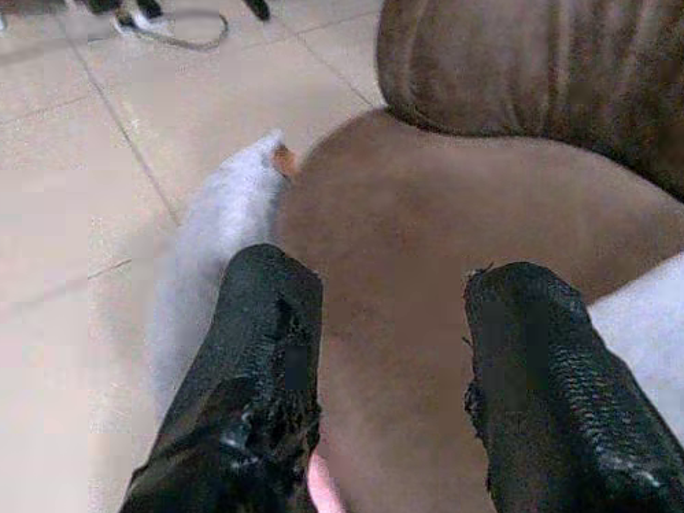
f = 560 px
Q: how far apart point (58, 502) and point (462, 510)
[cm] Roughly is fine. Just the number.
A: 62
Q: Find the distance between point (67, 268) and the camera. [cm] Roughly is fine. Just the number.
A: 103
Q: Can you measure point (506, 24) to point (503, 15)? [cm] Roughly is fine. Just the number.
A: 1
